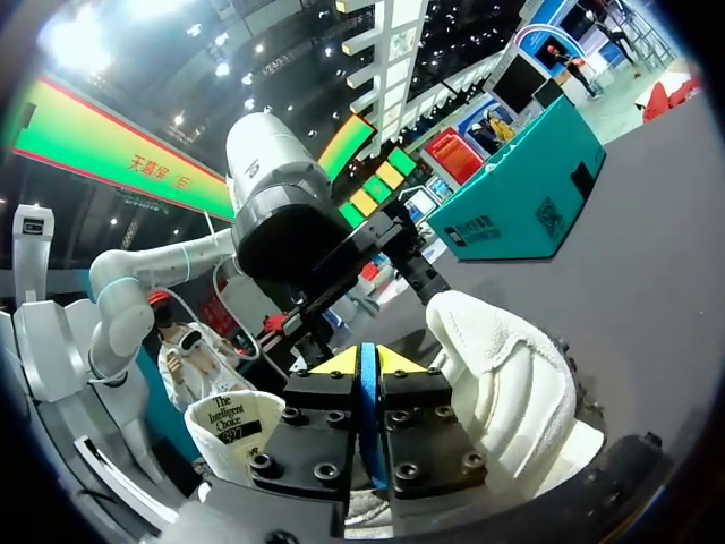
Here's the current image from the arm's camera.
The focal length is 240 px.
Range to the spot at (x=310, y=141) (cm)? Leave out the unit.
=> 664.9
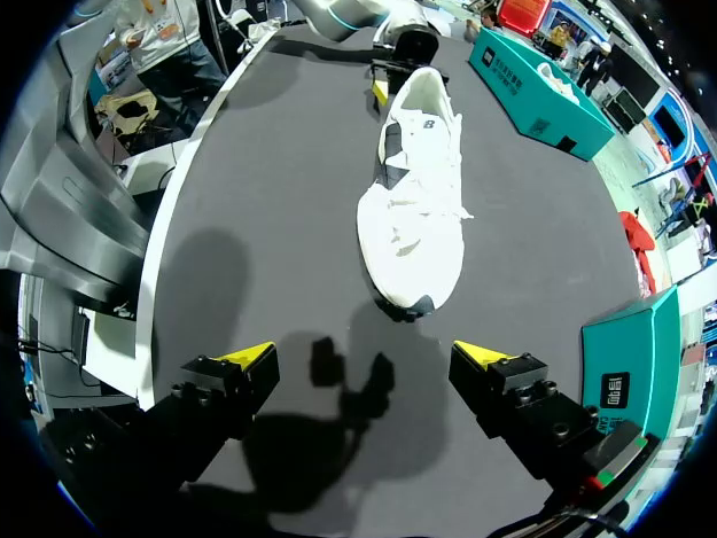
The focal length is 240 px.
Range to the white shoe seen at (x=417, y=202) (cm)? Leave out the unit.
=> 21.7
